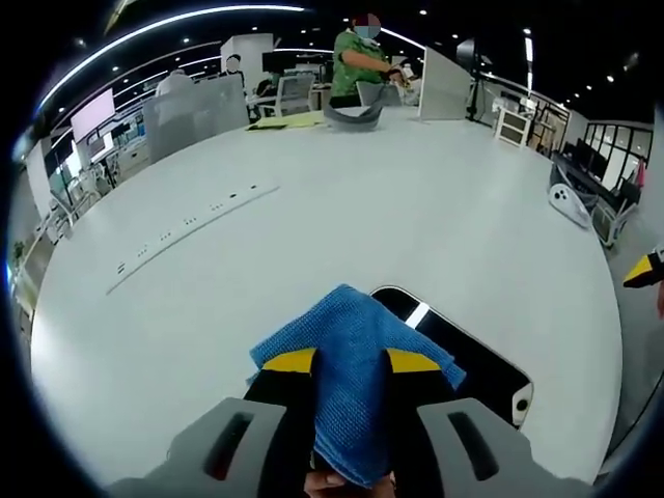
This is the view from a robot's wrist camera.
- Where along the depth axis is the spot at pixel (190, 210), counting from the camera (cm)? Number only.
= 27.0
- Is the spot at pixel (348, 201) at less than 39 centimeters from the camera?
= yes
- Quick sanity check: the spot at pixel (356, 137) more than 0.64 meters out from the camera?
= no
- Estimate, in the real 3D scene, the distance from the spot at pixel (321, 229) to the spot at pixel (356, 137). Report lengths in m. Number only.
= 0.389
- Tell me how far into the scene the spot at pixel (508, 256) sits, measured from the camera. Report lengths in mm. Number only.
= 208
